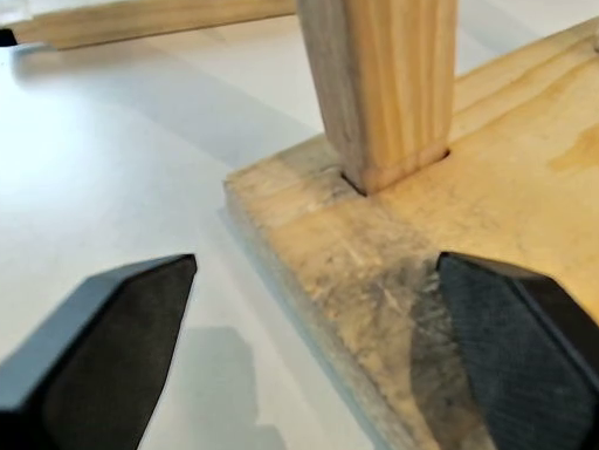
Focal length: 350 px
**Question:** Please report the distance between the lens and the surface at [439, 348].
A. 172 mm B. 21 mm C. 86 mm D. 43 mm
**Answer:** C

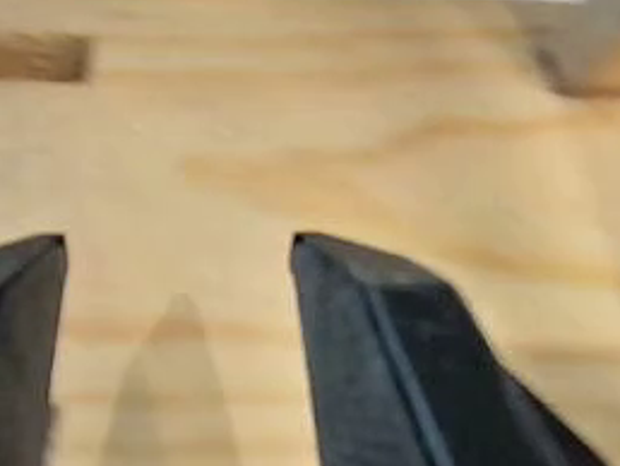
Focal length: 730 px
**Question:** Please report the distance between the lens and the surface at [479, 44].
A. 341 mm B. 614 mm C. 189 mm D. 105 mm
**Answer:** C

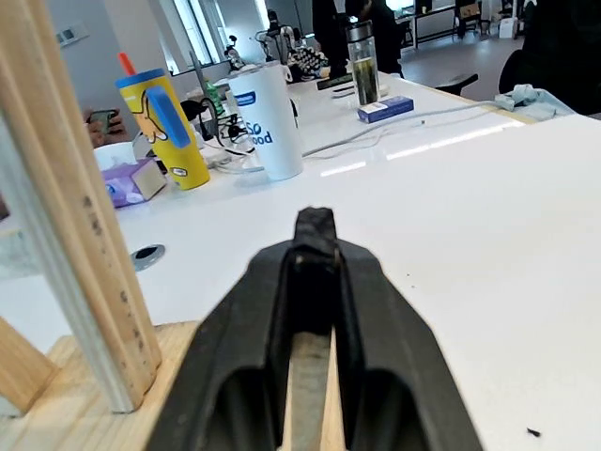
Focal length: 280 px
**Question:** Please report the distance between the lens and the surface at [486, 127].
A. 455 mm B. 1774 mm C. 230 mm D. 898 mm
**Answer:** A

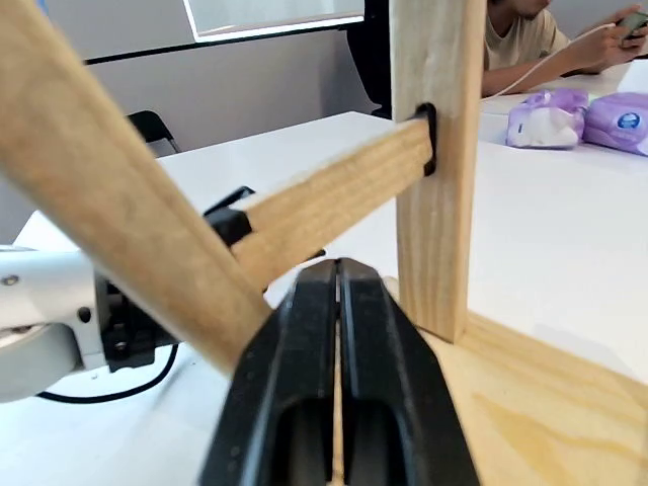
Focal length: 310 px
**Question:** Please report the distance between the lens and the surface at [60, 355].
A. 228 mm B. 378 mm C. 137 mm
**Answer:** C

